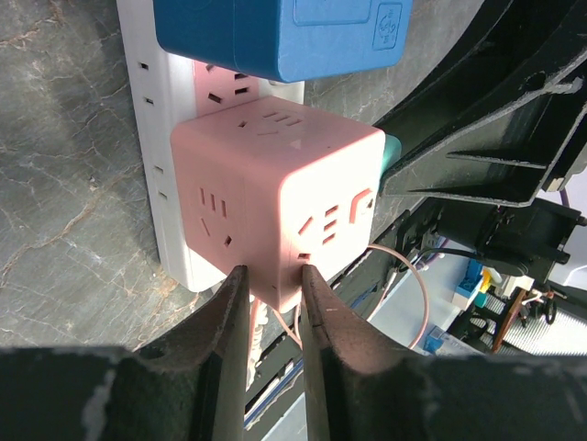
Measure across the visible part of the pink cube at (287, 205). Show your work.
Physical span: about 7.9 cm
Edges: (178, 187), (371, 219)
Span in pixels = sqrt((371 - 178)^2 + (219 - 187)^2) = 196 px
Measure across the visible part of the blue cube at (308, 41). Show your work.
Physical span: about 7.8 cm
Edges: (158, 41), (404, 41)
Span in pixels = 404 - 158 = 246 px
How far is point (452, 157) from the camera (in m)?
0.194
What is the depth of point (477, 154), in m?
0.194
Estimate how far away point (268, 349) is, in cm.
34.5
